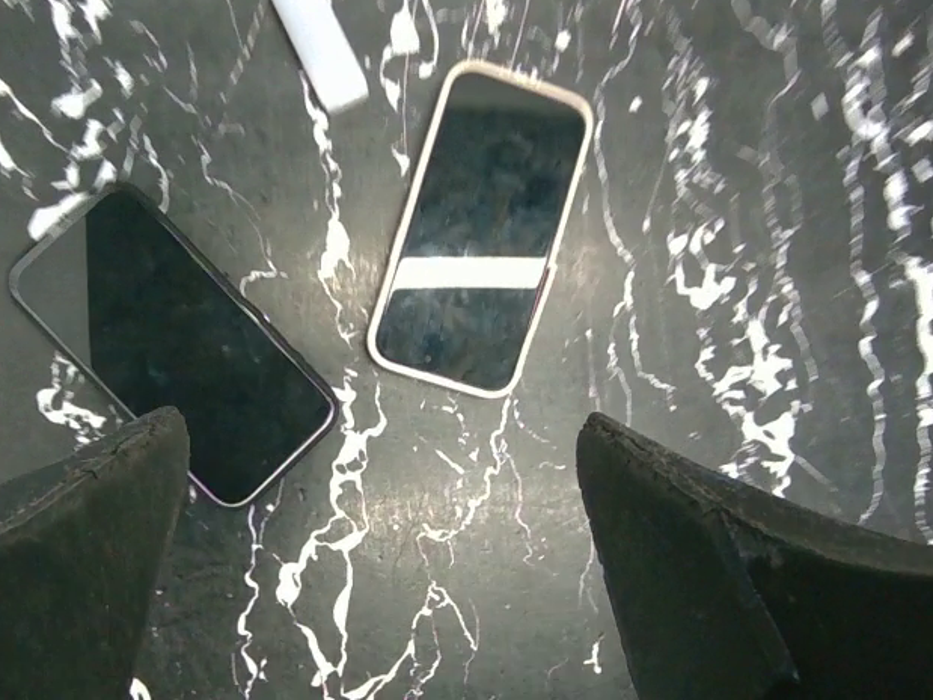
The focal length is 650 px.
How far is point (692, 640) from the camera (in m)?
0.093
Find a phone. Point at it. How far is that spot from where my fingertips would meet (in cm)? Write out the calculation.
Where the fingertips would meet: at (380, 422), depth: about 14.9 cm
Phone: at (507, 142), depth: about 30.8 cm
Ahead = object depth - fingertip depth = 30.8 - 14.9 = 15.9 cm
Right of the fingertips: about 5.8 cm
Down from the fingertips: about -11.3 cm
Total distance = sqrt(ahead^2 + right^2 + down^2) = sqrt(15.9^2 + 5.8^2 + (-11.3)^2) = 20.4 cm
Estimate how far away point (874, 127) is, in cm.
34.1
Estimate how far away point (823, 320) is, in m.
0.340
